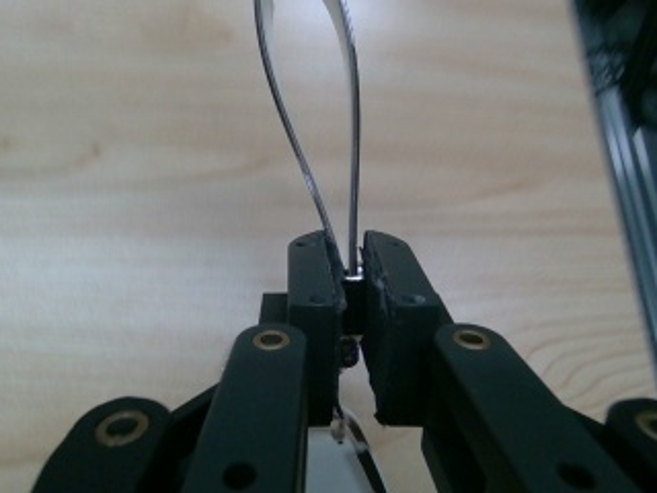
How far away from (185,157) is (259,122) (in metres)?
0.03

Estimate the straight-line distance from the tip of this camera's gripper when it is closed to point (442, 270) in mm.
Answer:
70

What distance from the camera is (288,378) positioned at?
63 millimetres

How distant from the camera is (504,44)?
0.21 metres

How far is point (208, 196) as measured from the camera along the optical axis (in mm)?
166

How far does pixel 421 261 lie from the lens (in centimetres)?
17.0

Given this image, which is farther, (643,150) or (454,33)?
(643,150)

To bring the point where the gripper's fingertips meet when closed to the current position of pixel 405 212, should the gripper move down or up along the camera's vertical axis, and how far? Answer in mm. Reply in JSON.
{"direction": "up", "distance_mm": 20}

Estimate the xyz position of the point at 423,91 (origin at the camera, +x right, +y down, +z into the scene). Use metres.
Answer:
(0.042, -0.068, 0.198)

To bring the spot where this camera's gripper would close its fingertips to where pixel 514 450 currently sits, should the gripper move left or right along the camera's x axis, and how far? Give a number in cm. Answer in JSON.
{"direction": "right", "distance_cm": 1.7}

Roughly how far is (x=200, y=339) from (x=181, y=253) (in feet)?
0.10

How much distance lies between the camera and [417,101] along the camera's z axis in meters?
0.20

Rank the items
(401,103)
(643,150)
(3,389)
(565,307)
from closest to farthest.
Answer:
(3,389), (565,307), (401,103), (643,150)

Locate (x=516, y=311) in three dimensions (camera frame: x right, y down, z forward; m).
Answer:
(0.070, 0.024, 0.170)

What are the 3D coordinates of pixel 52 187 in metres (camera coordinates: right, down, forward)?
(-0.101, -0.021, 0.158)

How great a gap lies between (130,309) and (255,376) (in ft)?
0.34

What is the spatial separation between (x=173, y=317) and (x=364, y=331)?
0.265 ft

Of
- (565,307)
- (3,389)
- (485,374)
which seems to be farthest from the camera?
(565,307)

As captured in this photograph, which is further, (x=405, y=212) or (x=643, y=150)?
(x=643, y=150)

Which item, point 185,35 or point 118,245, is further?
point 185,35

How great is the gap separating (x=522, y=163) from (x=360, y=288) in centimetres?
13.0

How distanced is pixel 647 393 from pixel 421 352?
13.7 centimetres

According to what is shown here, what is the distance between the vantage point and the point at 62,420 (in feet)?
0.44

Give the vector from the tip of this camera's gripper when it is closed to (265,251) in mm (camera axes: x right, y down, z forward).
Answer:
(-27, -5, 50)

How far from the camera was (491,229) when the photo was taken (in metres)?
0.18

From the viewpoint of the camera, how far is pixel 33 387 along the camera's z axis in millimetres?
136

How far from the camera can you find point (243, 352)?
69 mm
